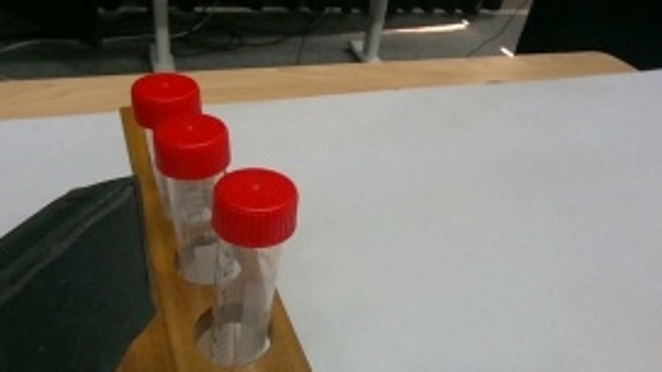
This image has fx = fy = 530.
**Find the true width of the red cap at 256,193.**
2.0 cm

